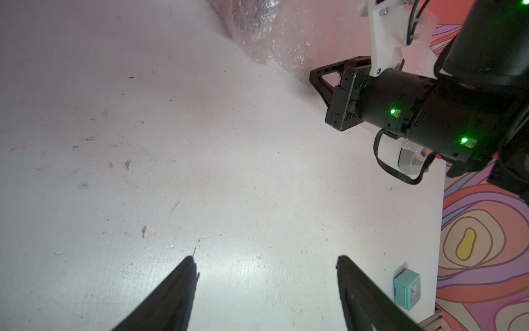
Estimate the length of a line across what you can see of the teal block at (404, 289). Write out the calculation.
Real size ≈ 6.0 cm
Endpoints: (394, 289), (420, 289)
Apparent size = 420 − 394 = 26 px
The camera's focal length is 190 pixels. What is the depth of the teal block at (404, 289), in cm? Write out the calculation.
Distance = focal length × real size / apparent size = 190 × 6.0 / 26 = 43.8 cm
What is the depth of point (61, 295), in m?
0.155
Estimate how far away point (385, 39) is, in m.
0.194
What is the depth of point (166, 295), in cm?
6.9
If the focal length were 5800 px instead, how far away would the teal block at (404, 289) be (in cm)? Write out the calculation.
Distance = focal length × real size / apparent size = 5800 × 6.0 / 26 = 1338.5 cm
